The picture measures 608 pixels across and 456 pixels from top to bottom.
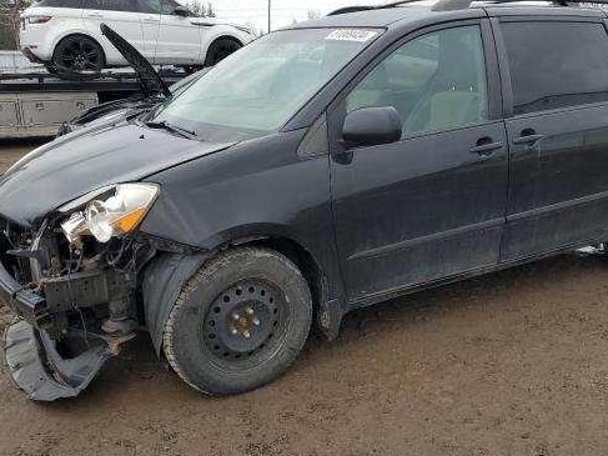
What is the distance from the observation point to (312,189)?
3206mm

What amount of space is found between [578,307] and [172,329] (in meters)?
2.75

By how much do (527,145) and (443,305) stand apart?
3.92 feet

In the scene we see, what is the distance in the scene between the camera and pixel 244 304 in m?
3.17

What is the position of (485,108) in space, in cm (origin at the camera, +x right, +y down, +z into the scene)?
(106, -70, 373)

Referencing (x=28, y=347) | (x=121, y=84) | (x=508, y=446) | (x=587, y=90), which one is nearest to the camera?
(x=508, y=446)

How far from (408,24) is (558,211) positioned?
1582 mm

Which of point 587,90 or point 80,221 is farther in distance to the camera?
point 587,90

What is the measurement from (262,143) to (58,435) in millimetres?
1657

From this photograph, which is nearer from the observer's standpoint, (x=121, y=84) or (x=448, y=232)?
(x=448, y=232)

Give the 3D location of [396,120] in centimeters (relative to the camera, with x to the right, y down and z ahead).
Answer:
(47, -54, 323)

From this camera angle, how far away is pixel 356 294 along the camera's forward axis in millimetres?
3483

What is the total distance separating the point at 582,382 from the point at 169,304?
2139mm

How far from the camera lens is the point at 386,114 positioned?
321cm

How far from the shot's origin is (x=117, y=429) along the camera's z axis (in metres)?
2.99

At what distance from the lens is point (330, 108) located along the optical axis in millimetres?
3310

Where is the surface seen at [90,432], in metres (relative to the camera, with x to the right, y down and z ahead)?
(-0.98, 0.94, 2.97)

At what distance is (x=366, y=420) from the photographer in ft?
9.80

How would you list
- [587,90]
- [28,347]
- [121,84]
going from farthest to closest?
1. [121,84]
2. [587,90]
3. [28,347]

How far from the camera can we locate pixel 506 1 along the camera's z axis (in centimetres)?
427

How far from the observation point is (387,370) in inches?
136

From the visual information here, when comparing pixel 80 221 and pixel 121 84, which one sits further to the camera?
pixel 121 84

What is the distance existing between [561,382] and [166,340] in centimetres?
202
